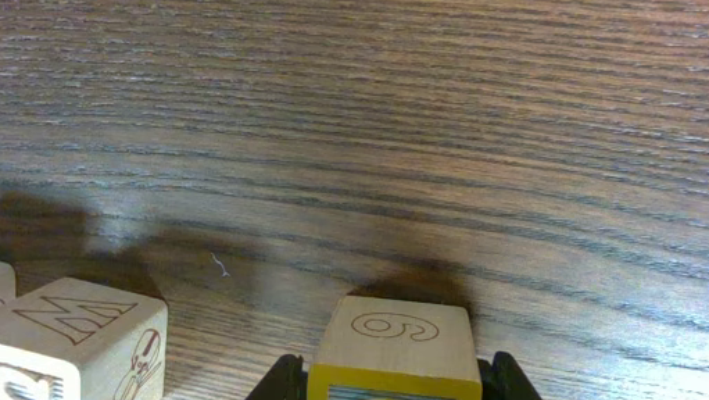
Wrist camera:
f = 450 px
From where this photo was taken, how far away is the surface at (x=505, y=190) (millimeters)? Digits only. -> 96
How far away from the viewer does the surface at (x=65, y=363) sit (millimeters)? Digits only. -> 87
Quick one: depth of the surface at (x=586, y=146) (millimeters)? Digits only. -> 91
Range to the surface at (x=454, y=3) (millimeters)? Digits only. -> 91
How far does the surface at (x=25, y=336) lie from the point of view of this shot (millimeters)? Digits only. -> 93
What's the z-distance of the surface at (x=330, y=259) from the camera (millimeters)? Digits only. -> 106
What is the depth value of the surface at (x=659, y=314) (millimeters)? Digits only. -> 95
